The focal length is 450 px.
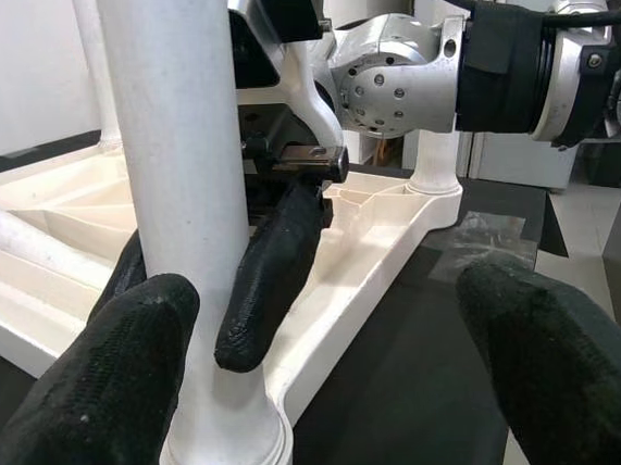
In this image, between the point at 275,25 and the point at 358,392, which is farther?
the point at 358,392

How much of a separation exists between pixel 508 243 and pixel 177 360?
434 mm

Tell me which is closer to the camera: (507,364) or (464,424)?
(507,364)

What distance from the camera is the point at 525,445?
0.074 m

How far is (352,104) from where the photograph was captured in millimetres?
247

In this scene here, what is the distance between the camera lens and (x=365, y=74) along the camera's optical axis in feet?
0.766

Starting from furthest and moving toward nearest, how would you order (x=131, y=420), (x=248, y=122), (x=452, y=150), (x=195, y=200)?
1. (x=452, y=150)
2. (x=248, y=122)
3. (x=195, y=200)
4. (x=131, y=420)

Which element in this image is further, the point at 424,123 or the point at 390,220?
the point at 390,220

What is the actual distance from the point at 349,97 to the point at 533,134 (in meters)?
0.098

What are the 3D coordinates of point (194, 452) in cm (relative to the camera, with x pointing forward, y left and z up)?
(14.9, 4.0, -7.5)

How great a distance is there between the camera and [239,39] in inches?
5.47

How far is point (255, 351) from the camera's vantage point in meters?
0.112

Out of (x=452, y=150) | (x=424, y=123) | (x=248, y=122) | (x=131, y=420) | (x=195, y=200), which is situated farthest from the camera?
(x=452, y=150)

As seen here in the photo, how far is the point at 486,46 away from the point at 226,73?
14.7cm

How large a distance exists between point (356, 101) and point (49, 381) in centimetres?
21.4

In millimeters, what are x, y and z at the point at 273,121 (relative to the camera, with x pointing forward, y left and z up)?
(169, 14, 42)

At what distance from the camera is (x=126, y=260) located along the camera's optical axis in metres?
0.142

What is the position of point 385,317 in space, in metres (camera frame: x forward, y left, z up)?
(0.349, -0.059, -0.067)

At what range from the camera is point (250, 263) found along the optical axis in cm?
12.6

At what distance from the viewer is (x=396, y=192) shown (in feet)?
1.564

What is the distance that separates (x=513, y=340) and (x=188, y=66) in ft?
0.314

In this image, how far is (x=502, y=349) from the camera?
8.1 centimetres

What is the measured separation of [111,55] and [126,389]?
8.5cm
